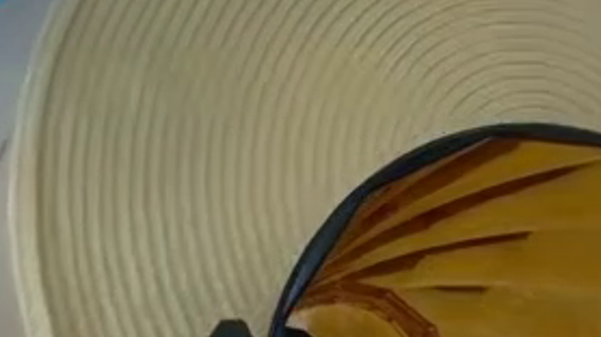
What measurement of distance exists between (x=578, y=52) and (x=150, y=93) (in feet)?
0.602

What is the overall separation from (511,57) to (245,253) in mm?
145

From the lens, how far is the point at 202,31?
29.6cm

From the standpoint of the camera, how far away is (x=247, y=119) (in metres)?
0.289

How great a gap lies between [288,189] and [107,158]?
0.239 ft

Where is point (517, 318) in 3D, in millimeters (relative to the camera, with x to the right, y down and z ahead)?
(44, 31, 149)

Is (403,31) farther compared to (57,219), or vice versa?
(403,31)

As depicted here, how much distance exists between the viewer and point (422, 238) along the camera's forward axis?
0.147 m

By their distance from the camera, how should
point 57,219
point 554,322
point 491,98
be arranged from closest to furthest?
point 554,322
point 57,219
point 491,98

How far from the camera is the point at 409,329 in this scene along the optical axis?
0.146 meters

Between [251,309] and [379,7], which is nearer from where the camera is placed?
[251,309]

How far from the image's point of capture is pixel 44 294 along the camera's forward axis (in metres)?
0.242

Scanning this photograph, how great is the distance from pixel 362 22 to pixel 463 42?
0.147 ft

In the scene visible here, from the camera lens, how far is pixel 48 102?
0.269 metres

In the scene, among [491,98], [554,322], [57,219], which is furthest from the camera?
[491,98]

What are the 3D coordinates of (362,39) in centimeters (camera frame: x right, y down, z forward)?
(2.5, -5.5, 31.4)

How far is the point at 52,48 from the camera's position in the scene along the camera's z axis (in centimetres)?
27.4

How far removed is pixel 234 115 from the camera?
28.9 centimetres

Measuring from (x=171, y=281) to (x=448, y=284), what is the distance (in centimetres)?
13.6

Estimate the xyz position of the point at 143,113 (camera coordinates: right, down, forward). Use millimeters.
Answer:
(-63, -22, 278)

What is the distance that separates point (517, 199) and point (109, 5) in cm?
19.9

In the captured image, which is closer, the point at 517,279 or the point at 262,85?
the point at 517,279

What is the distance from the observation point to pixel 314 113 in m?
0.298
